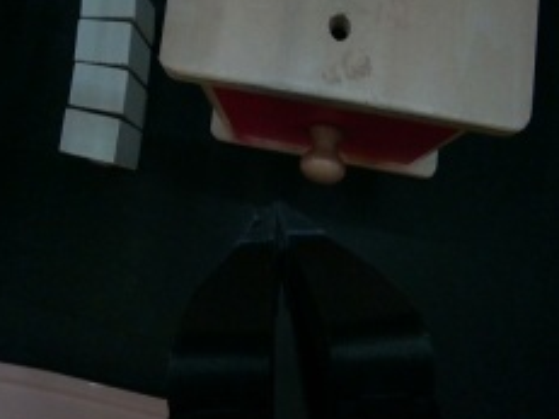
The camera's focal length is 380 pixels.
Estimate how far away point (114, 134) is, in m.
0.238
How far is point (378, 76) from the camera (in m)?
0.152
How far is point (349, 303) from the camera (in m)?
0.083
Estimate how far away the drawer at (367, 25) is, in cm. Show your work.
Physical size ≈ 15.0 cm
Edge pixels: (163, 25), (536, 25)
Size in pixels = 536 - 163 = 373 px
Depth = focal length · physical size / size in pixels = 380 · 15.0 / 373 = 15.3 cm
